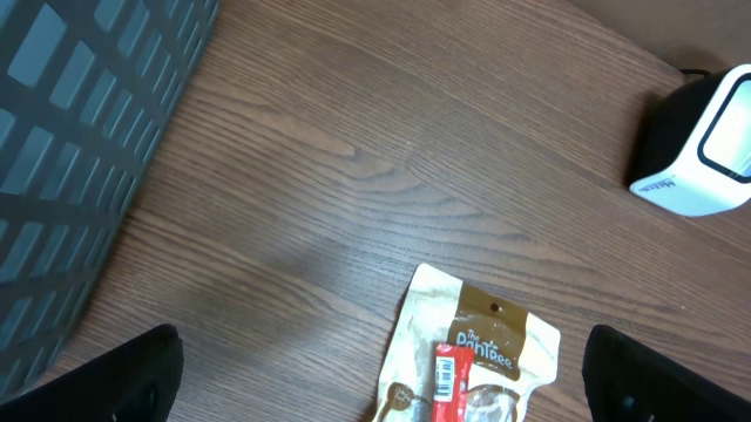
Operator: how far left or right do the fingers have to go to be in line with the packet at (452, 314)
Report lengths in mm.
Robot: 64 millimeters right
Operator: How far does the hand need to go straight ahead to be even with the packet at (452, 314) (mm)?
Robot: About 182 millimeters
